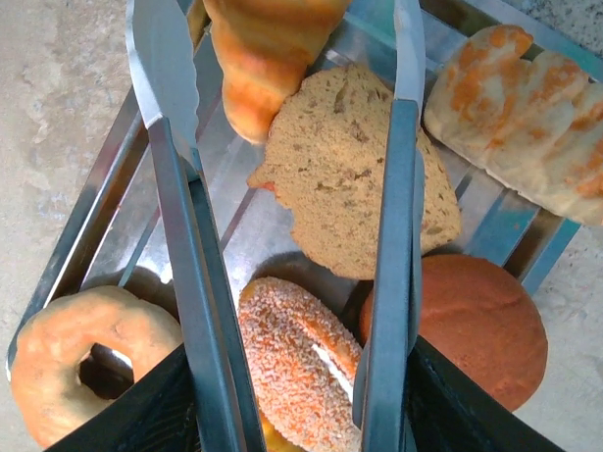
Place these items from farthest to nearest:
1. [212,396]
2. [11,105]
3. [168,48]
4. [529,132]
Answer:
[11,105], [529,132], [168,48], [212,396]

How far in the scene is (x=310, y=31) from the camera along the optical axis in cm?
18.5

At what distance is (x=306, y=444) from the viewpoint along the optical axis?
7.85 inches

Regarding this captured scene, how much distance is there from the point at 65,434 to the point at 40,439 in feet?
0.053

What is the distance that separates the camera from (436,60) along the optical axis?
21.7 cm

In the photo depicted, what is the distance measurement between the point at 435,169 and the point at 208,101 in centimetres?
13.4

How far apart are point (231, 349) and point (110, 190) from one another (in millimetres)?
183

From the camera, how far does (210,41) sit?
0.719 feet

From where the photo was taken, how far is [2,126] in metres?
0.231

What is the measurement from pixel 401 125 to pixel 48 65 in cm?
23.0

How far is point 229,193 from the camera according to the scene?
0.232m

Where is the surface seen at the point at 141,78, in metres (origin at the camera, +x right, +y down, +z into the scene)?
(-0.045, -0.042, 0.108)

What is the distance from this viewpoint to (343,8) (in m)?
0.191

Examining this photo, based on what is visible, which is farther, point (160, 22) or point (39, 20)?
point (39, 20)

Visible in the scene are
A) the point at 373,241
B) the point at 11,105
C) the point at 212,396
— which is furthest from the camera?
the point at 11,105

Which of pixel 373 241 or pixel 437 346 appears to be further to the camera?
pixel 373 241

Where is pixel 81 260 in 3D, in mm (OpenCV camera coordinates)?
(-137, 21, 237)

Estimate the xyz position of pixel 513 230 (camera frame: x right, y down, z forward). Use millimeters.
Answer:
(126, 3, 229)

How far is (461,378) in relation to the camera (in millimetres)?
69

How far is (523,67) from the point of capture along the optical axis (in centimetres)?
17.8

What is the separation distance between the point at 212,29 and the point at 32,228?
0.549 feet

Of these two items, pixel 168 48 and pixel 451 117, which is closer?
pixel 168 48

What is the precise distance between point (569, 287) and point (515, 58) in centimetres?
14.3
